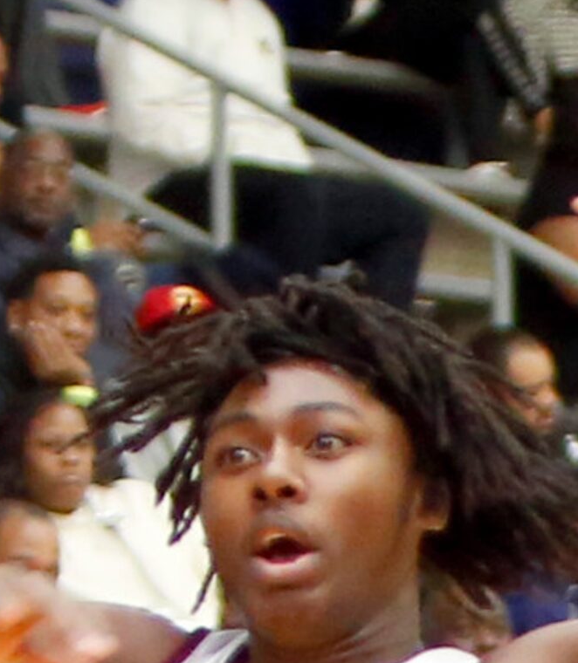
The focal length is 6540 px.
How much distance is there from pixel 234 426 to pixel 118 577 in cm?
880

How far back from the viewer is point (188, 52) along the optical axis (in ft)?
65.2

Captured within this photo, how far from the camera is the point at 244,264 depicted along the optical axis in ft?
59.5

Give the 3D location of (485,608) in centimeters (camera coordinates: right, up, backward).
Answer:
(20, -29, -683)

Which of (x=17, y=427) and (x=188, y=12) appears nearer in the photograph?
(x=17, y=427)

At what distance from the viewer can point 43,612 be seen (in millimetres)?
5375

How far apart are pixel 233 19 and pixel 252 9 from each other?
31cm

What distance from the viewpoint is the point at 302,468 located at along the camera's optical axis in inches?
247

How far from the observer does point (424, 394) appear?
6.53 metres

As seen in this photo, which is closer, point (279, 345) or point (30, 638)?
point (30, 638)

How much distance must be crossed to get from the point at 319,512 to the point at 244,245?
13.6 meters

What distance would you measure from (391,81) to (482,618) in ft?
39.2

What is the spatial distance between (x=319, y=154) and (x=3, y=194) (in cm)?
432

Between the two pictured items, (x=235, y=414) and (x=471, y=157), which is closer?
(x=235, y=414)

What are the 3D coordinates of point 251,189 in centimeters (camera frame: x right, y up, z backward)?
(-11, 43, -1991)

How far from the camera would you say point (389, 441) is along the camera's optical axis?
6457mm

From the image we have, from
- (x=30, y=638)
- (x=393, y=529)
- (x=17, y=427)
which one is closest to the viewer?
(x=30, y=638)

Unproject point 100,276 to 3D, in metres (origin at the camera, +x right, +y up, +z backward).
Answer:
(-0.50, 0.15, -17.44)

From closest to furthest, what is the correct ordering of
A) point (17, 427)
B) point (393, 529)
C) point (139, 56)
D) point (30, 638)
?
point (30, 638), point (393, 529), point (17, 427), point (139, 56)

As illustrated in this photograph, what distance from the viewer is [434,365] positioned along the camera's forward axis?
6.58m

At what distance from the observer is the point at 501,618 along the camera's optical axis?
14.1m

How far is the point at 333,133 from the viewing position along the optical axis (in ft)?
65.2

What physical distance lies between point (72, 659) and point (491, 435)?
128 cm
